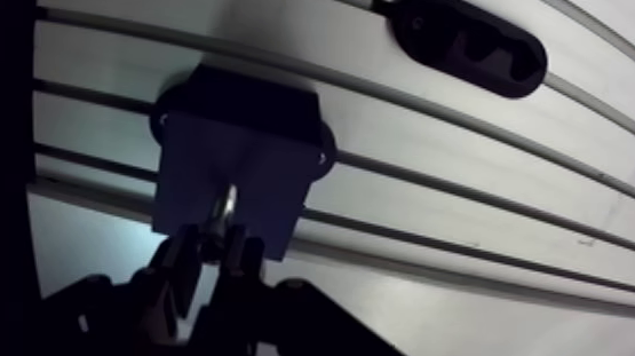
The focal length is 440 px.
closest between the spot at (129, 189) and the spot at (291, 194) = spot at (291, 194)
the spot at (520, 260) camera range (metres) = 0.353
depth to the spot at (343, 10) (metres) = 0.237
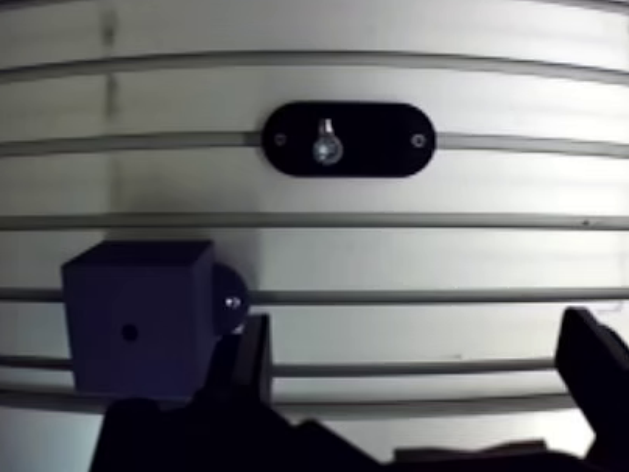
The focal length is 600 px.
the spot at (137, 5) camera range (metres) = 0.346
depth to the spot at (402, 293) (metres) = 0.387
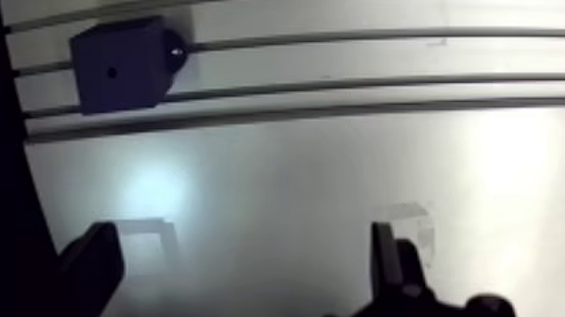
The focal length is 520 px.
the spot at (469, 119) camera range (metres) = 0.525
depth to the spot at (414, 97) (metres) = 0.528
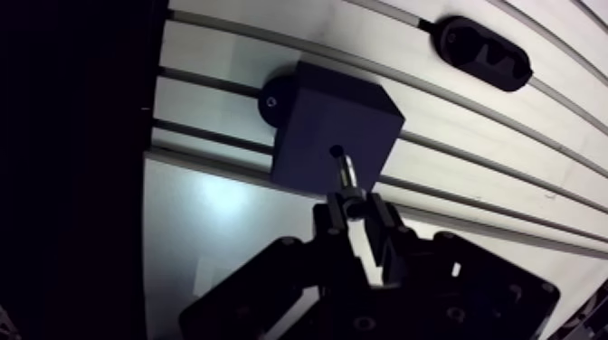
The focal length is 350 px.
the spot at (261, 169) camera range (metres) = 0.328
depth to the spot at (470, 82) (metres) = 0.277
